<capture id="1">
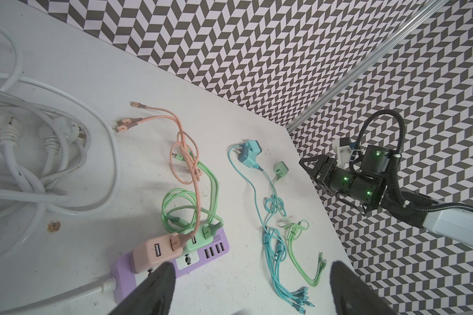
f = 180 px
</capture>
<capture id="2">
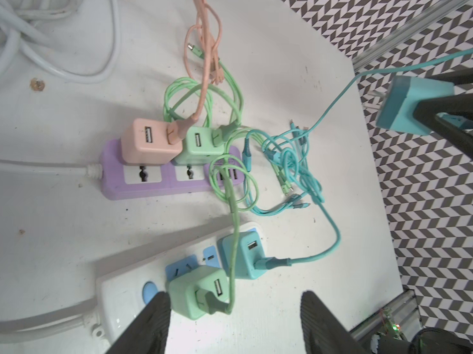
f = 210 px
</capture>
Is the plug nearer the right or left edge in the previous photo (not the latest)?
Left
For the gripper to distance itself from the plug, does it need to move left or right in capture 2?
Left
